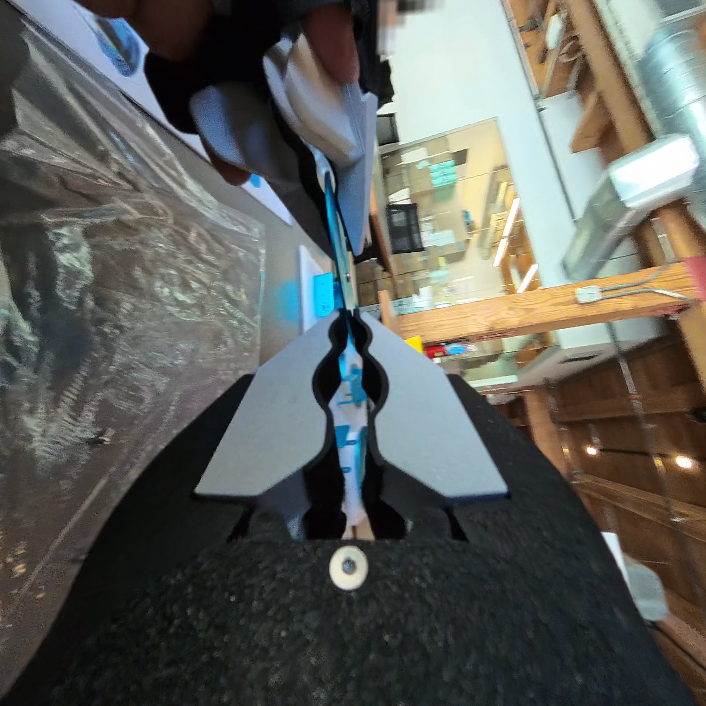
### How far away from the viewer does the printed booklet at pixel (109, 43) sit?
0.17 meters.

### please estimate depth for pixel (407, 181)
4.91 meters.

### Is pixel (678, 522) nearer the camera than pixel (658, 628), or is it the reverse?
Pixel (678, 522).

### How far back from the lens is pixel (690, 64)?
2.11 meters.

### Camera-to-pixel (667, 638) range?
4.45 meters.

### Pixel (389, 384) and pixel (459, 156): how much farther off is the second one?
4.66 meters.

